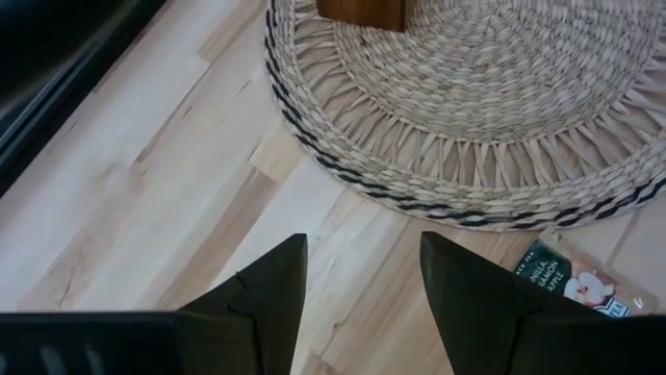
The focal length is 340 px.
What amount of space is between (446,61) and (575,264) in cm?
17.3

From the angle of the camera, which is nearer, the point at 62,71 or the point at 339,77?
the point at 339,77

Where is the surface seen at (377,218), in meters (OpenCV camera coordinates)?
(0.031, 0.020, 0.250)

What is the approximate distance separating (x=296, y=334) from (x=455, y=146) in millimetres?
203

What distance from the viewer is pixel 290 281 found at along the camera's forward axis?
0.271 feet

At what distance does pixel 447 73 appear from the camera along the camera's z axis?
0.266 metres

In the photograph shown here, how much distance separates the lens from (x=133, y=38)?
336 millimetres

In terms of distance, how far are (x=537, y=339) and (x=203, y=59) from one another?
0.339 meters

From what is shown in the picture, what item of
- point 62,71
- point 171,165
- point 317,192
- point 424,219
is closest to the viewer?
point 424,219

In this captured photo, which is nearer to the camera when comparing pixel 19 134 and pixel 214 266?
pixel 214 266

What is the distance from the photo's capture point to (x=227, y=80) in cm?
30.5

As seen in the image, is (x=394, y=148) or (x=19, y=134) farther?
(x=19, y=134)

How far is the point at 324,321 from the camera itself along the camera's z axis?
0.780 feet

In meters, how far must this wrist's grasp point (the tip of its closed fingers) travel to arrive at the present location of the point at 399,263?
0.138

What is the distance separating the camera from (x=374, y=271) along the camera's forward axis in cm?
24.1

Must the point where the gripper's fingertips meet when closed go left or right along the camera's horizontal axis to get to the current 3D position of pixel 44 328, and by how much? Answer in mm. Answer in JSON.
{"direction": "left", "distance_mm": 41}

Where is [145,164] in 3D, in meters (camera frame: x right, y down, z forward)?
(-0.168, -0.024, 0.297)

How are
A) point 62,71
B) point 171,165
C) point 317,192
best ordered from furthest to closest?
point 62,71, point 171,165, point 317,192

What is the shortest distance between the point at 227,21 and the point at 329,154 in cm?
17.7

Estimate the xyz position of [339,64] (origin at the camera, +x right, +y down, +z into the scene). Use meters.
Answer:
(0.004, -0.107, 0.286)

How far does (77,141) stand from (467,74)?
1.166 ft

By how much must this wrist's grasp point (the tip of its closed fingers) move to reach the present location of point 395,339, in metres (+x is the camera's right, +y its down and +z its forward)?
(0.031, 0.081, 0.117)

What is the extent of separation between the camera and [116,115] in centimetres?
31.7

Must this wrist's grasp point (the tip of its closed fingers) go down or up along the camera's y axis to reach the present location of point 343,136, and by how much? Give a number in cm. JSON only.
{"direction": "up", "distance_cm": 6.1}

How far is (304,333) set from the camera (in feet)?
0.781

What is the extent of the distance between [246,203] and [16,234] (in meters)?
0.220

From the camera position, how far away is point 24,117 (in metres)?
0.314
